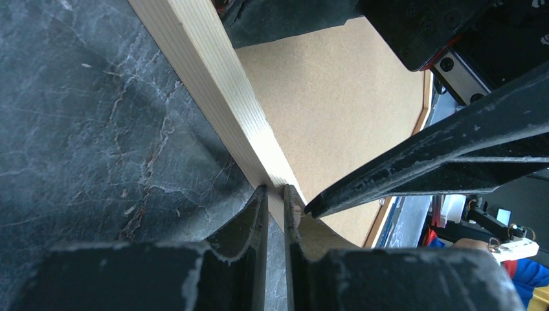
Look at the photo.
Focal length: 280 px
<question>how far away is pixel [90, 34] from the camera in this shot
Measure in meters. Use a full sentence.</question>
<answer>Measured from the camera, pixel [90, 34] is 0.081 metres away.</answer>
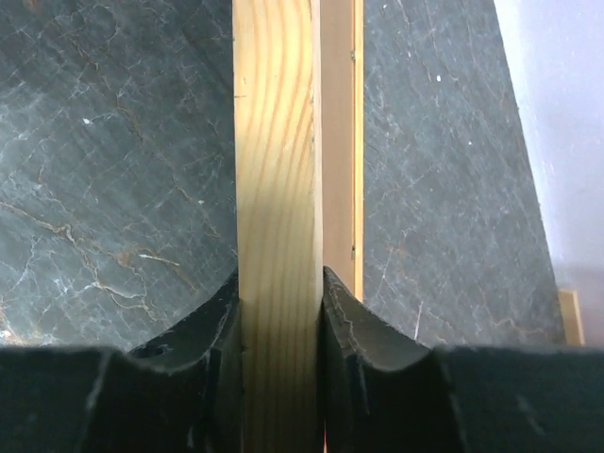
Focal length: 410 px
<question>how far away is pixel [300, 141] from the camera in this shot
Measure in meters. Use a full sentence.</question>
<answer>Measured from the camera, pixel [300, 141] is 0.107 metres away.</answer>
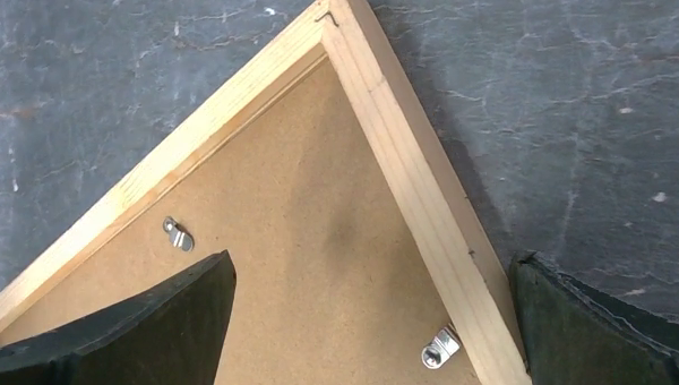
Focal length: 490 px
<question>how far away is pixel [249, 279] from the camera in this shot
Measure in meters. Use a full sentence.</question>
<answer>Measured from the camera, pixel [249, 279] is 0.203 metres away.</answer>
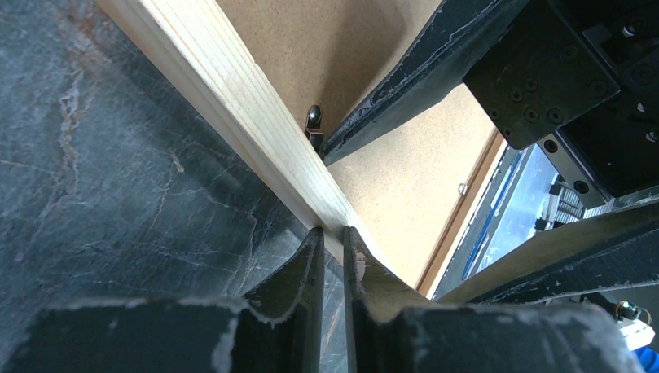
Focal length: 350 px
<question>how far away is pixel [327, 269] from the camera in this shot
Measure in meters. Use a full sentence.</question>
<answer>Measured from the camera, pixel [327, 269] is 0.182 metres away.</answer>
